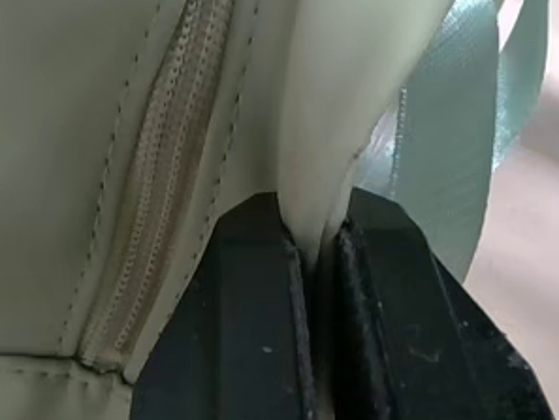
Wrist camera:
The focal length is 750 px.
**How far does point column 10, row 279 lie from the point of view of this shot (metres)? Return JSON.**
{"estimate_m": 0.105}

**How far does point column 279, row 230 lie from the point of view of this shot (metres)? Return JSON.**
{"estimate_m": 0.081}

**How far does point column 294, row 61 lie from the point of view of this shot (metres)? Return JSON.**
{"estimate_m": 0.086}

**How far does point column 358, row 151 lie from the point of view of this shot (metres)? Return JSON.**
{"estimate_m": 0.083}

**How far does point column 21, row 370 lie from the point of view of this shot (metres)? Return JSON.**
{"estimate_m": 0.111}

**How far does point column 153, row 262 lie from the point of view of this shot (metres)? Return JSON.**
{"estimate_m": 0.104}

